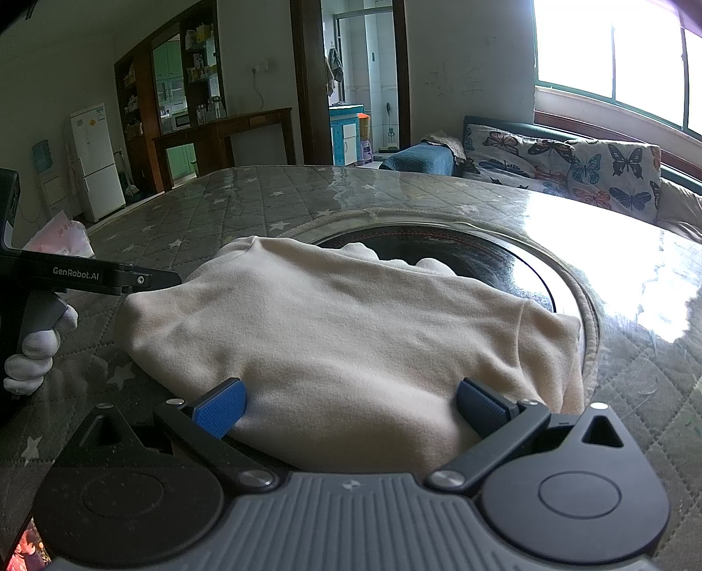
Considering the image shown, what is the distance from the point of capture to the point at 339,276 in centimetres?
22.9

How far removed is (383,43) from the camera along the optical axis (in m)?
3.36

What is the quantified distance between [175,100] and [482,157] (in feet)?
15.17

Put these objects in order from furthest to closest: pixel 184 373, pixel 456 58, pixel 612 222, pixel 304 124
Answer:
pixel 304 124, pixel 456 58, pixel 612 222, pixel 184 373

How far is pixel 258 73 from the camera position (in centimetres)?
209.5

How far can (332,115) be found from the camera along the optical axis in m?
2.74

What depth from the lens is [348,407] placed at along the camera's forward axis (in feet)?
0.43

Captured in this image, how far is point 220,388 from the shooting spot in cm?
11.8

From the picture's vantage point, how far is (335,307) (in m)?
0.20

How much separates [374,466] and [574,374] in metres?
0.12

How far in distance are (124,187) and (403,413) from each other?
5080 millimetres

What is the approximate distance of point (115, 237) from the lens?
0.42 m

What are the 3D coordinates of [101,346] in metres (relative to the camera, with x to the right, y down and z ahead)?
(-0.200, 0.034, 0.203)

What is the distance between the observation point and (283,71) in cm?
201.3

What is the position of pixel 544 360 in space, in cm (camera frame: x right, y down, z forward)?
(10.0, 3.0, 14.5)

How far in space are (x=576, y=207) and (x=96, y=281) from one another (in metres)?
0.58

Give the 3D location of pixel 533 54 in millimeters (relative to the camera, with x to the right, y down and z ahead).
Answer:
(1055, -1434, 1239)

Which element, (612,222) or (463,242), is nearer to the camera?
(463,242)

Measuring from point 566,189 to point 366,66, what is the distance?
3448mm

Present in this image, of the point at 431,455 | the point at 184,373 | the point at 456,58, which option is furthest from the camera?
the point at 456,58

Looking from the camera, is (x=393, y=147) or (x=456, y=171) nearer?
(x=456, y=171)

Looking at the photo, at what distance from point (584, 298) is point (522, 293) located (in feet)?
0.19

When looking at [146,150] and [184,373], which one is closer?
[184,373]
